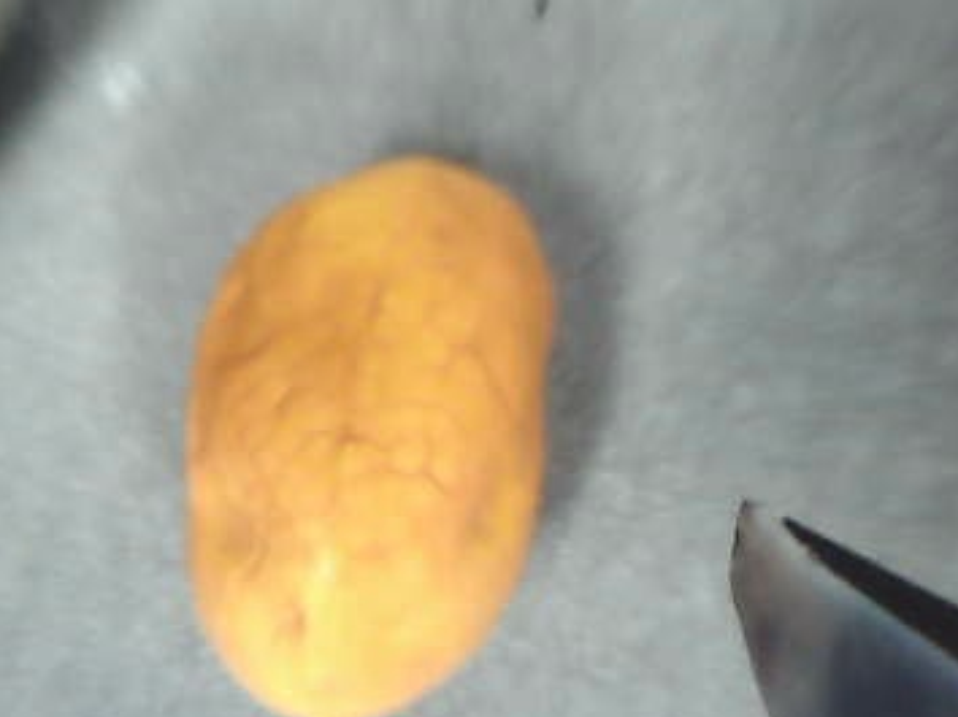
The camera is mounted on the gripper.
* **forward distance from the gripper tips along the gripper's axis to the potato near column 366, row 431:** 4 cm
